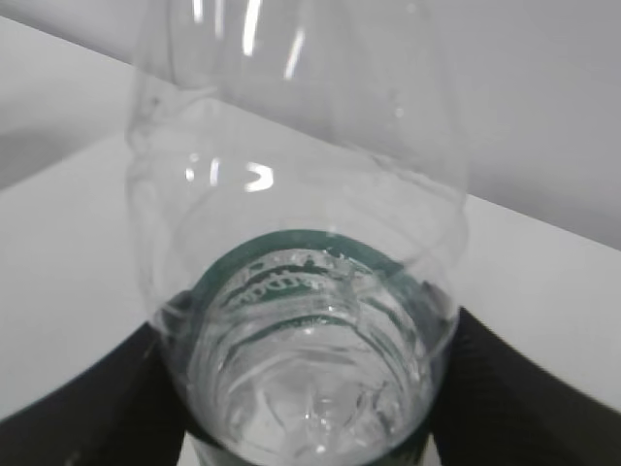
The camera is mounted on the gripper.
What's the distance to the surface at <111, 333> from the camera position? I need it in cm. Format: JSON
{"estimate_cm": 23.6}

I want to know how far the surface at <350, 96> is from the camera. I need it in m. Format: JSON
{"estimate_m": 0.365}

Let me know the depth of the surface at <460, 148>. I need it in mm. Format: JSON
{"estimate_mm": 329}

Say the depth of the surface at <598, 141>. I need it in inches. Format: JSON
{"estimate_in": 10.5}

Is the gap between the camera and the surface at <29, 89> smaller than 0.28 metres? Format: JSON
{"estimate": false}

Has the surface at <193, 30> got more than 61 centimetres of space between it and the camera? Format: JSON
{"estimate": false}

